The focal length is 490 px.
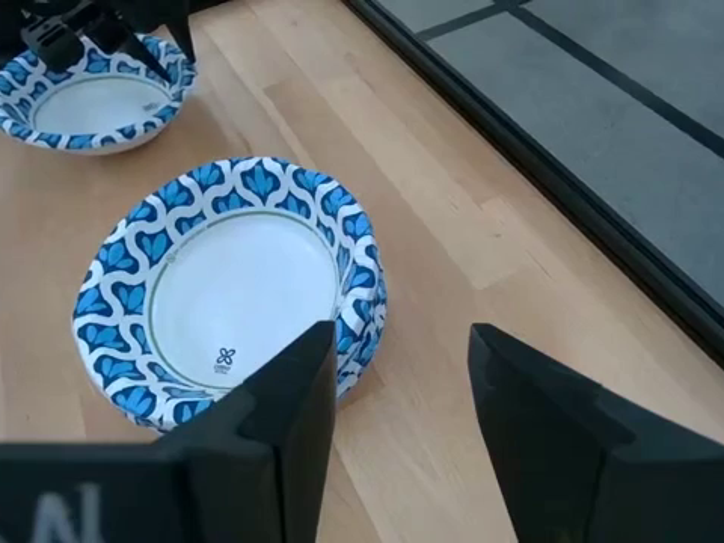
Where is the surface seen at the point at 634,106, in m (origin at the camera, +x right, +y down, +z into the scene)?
(1.019, -0.619, 1.820)

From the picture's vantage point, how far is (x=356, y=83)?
50.1 centimetres

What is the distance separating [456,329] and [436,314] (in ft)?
0.058

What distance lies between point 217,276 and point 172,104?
0.693ft

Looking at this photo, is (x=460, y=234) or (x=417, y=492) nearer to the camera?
(x=417, y=492)

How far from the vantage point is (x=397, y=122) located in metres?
0.464

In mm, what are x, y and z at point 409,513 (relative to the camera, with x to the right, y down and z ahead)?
(27, 138, 277)

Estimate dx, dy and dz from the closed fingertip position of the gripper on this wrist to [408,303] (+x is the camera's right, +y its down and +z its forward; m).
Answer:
(0.025, 0.005, 0.244)

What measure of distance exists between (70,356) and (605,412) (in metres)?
0.369

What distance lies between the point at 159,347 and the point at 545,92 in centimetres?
193.8

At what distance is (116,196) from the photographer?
0.429 meters

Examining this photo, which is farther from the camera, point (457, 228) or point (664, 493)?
point (457, 228)

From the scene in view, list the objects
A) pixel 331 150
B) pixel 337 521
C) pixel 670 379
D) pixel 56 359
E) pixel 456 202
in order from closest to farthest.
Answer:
pixel 337 521 < pixel 670 379 < pixel 56 359 < pixel 456 202 < pixel 331 150

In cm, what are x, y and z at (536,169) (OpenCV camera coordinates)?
(14.5, -8.5, 40.6)

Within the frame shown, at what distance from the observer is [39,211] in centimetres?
42.3

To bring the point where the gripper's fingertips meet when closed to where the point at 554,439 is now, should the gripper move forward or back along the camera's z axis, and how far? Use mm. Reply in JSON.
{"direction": "back", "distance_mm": 39}

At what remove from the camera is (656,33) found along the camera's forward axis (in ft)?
6.818

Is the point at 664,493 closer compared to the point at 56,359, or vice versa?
the point at 664,493

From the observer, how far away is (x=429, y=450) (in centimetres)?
29.6

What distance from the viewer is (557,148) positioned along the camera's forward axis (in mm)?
1709

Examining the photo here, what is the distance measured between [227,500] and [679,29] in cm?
267.8

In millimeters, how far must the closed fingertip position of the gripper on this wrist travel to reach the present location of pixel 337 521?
209

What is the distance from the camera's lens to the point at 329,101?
0.488m

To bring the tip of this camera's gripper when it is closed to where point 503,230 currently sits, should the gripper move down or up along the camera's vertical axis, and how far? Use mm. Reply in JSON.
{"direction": "up", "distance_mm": 51}

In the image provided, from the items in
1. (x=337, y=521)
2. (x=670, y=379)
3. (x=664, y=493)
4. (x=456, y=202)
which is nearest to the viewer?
(x=664, y=493)

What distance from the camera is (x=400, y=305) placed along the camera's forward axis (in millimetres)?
352

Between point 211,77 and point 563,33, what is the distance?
6.755 ft
